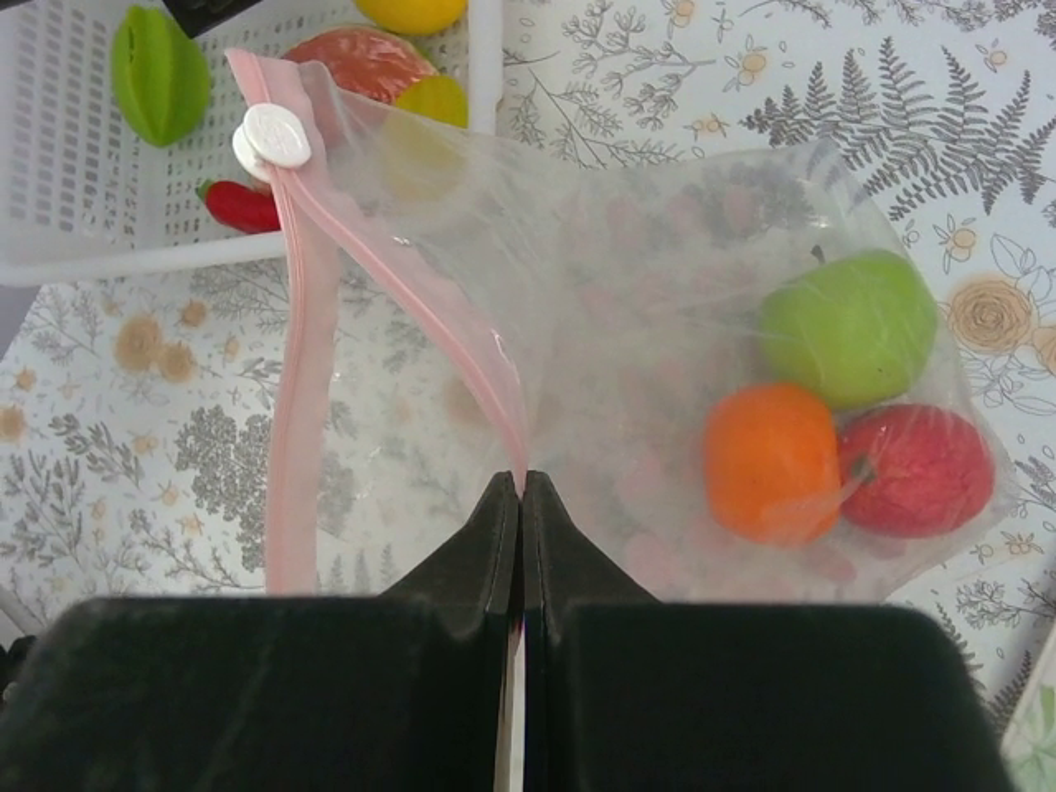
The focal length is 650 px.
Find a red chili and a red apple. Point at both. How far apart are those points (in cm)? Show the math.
Red chili: at (240, 207), depth ≈ 43.1 cm
Red apple: at (918, 471), depth ≈ 28.7 cm
Difference in the image plane ≈ 40.1 cm
Depth difference = 43.1 − 28.7 = 14.4 cm
Distance = √(difference in the image plane² + depth difference²) = √(40.1² + 14.4²) = 42.6 cm
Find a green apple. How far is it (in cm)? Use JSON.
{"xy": [848, 330], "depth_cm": 31.3}
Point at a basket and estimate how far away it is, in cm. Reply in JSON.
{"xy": [96, 205], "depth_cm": 46.1}
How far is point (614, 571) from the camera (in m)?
0.089
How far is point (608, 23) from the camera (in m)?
0.408
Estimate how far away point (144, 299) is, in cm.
49.6
